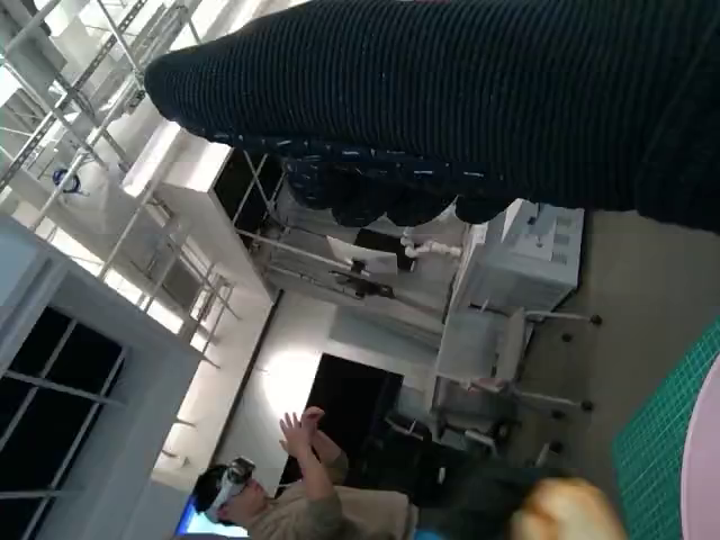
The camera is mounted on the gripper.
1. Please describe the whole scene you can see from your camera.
The view is tilted sideways in a lab-like room with metal framing, desks, a monitor and a wheeled chair. A dark ribbed glove-like hand fills the top, and a person wearing a headset raises both hands near the bottom. A green mat with part of a pink item shows at the right, and a blurry tan object is at the bottom edge.
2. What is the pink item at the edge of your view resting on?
A green gridded mat
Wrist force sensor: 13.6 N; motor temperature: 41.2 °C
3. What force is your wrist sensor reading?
My wrist force sensor reads 13.6 N.
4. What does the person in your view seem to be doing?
Gesturing with raised hands, perhaps teleoperating via headset
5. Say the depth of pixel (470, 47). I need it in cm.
7.4 cm
